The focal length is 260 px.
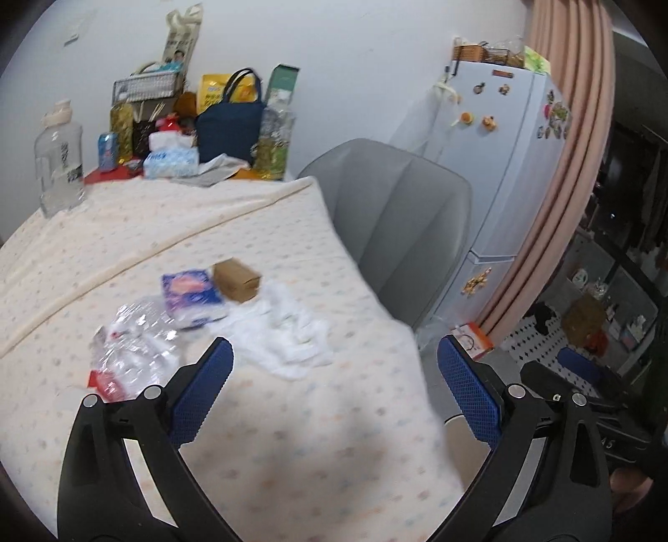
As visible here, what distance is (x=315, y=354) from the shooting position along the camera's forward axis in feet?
0.696

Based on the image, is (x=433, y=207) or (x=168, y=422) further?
(x=433, y=207)

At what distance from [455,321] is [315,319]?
1219mm

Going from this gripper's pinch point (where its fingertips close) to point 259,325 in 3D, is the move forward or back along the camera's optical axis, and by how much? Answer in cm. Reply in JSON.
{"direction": "forward", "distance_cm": 8.9}

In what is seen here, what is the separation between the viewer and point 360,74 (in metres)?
0.863

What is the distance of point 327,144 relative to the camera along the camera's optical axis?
103.0 centimetres

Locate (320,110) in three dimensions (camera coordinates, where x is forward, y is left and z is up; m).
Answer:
(0.925, 0.056, 0.652)

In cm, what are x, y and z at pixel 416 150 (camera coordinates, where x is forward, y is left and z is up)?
(113.8, -41.1, 58.1)

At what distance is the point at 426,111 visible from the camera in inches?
40.14

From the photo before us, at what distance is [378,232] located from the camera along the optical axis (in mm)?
648

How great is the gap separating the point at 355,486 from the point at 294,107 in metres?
1.111

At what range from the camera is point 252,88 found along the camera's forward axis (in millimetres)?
640

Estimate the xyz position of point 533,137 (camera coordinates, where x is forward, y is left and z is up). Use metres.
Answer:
(0.654, -0.754, 0.490)

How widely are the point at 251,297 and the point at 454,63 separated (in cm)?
137.5

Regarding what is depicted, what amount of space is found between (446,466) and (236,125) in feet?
2.539

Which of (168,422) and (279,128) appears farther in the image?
(279,128)

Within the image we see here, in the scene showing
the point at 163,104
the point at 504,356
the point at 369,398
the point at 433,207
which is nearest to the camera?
the point at 369,398

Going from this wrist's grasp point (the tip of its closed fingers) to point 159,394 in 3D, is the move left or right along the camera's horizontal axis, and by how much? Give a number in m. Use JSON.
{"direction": "left", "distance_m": 0.056}

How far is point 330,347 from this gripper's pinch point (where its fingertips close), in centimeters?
11.7

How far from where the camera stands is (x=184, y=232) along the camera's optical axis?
322mm

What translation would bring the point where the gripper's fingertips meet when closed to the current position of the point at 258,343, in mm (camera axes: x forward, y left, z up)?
(79, 65, -31)

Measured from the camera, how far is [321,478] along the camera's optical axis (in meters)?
0.137

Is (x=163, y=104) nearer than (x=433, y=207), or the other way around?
(x=433, y=207)

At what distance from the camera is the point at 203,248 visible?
319 millimetres

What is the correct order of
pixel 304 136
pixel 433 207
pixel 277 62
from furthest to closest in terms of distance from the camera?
pixel 304 136 > pixel 277 62 > pixel 433 207

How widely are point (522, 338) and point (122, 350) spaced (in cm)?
216.5

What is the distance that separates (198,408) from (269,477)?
0.360 feet
